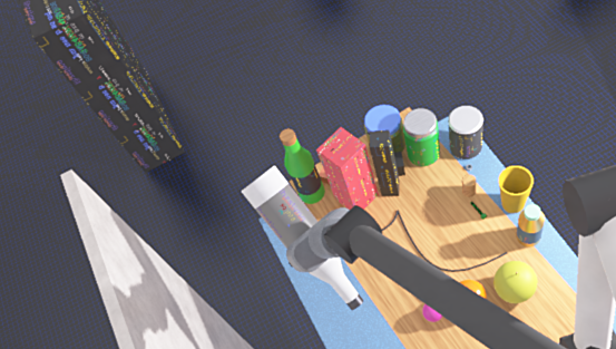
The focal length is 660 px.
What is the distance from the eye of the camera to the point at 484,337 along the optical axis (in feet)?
2.303

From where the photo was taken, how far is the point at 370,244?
90.0 centimetres

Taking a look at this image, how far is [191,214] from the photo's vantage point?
2401 millimetres

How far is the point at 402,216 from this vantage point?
1430 millimetres

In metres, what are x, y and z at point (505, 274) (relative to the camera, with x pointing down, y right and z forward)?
(0.193, 0.380, 1.232)

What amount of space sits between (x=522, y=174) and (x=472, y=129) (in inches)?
5.60

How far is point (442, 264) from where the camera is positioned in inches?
53.15

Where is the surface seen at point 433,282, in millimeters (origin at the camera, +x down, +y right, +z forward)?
(132, 153, 786)

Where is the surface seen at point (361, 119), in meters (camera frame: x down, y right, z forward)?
(-0.203, 0.201, 2.454)

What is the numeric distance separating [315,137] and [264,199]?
1297 mm

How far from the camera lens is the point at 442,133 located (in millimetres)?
1521

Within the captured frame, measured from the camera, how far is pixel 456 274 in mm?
1332

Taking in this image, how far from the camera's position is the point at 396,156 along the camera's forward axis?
146.8cm

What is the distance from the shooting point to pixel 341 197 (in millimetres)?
1444
